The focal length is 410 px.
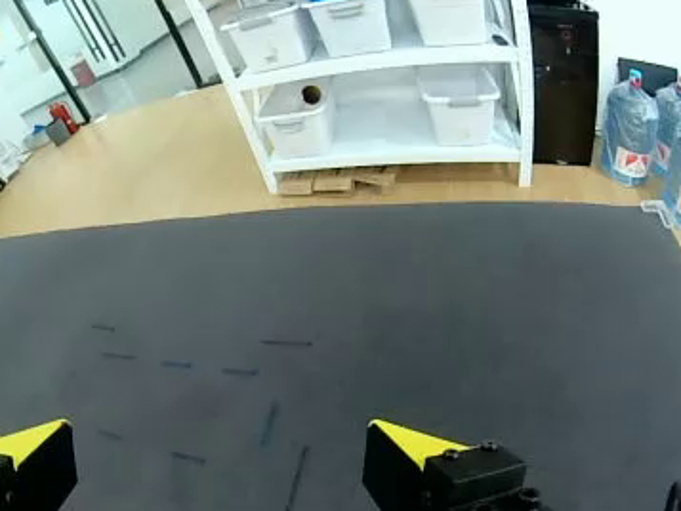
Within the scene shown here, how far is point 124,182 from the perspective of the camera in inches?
92.22

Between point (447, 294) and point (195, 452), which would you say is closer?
point (195, 452)

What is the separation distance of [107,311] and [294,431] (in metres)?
0.277

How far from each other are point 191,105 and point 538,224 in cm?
327.9

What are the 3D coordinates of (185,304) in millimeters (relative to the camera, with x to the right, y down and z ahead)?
(-158, 50, 393)

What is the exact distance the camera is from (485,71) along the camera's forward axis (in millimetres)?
1450

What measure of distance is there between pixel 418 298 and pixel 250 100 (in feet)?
4.861

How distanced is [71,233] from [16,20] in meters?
4.128

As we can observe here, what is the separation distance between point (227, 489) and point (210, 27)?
1.496m

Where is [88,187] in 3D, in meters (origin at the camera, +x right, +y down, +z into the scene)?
(-1.760, -0.525, 2.451)

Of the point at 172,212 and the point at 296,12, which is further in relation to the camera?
the point at 172,212

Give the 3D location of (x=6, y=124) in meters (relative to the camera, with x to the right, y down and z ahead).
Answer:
(-3.649, -1.639, 3.260)

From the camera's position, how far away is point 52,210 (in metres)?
2.364

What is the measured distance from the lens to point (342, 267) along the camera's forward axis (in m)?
0.391

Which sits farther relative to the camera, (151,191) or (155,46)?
(155,46)

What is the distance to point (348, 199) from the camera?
5.529 feet

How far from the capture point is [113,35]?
2.909 meters

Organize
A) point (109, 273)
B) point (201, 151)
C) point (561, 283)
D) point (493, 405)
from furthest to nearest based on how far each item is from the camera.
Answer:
1. point (201, 151)
2. point (109, 273)
3. point (561, 283)
4. point (493, 405)

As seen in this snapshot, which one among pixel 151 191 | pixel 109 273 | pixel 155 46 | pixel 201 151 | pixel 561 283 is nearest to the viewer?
pixel 561 283

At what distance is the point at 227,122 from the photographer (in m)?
2.576

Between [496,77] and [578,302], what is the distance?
149.4 centimetres

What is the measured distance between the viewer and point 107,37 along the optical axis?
9.549ft

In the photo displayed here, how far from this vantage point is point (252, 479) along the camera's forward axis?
0.253 metres
